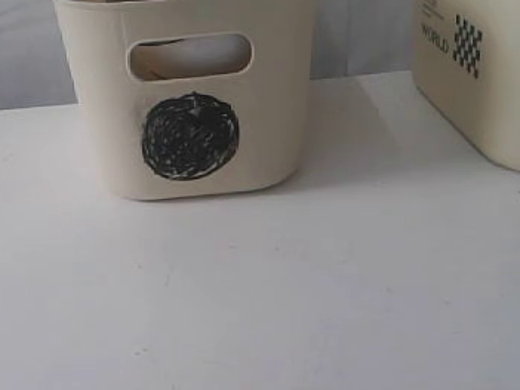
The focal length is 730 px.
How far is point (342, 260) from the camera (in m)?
0.450
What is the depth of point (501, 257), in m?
0.436
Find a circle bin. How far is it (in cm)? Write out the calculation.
Location: (191, 83)
Edges: (73, 77), (308, 77)
Size in the image = 308 − 73 = 235 px
Physical size ≈ 15.5 cm
Depth = focal length × physical size ÷ size in the image = 730 × 15.5 ÷ 235 = 48.1 cm
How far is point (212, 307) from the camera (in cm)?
42.0
